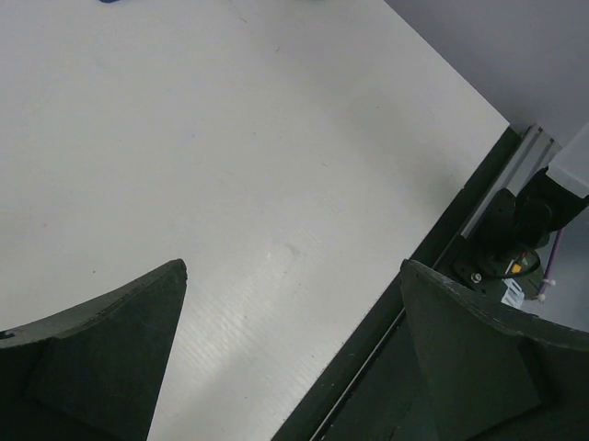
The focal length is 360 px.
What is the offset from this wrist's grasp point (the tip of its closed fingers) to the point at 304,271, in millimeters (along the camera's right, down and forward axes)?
(11, 36, 275)

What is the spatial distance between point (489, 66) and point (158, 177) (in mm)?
637

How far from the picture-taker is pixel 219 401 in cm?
34.6

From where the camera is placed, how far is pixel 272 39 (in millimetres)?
543

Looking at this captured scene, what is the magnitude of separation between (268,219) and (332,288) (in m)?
0.113

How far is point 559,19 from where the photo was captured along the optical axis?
57.3 centimetres

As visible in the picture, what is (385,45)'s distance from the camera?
0.626 metres

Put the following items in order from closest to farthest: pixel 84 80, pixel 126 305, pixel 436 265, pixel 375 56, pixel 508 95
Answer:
1. pixel 126 305
2. pixel 84 80
3. pixel 436 265
4. pixel 375 56
5. pixel 508 95

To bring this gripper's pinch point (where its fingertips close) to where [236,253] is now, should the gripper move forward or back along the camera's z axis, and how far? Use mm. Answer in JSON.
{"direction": "forward", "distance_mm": 256}

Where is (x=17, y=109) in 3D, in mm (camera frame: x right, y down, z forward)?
(-298, -125, 382)

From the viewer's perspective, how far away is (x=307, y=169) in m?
0.478

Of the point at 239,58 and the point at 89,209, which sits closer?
the point at 89,209

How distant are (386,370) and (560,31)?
0.606 metres

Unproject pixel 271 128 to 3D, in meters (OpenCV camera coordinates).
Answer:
(-0.033, -0.131, 0.483)

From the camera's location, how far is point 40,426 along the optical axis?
69 mm

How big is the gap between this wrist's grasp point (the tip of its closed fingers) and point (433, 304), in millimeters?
58

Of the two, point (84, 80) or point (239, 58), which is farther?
point (239, 58)

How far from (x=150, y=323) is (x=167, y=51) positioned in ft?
1.513

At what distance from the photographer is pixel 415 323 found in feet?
0.428

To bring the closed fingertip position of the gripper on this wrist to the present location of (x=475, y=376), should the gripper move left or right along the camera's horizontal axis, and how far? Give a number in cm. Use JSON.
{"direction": "right", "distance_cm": 4.5}

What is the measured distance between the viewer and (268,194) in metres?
0.444

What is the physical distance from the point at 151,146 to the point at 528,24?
2.094 feet

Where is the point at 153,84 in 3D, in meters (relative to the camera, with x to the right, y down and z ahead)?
(-0.179, -0.178, 0.447)

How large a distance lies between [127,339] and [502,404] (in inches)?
3.66

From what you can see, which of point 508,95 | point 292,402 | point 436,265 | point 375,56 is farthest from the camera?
point 508,95

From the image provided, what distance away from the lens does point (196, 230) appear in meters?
0.399
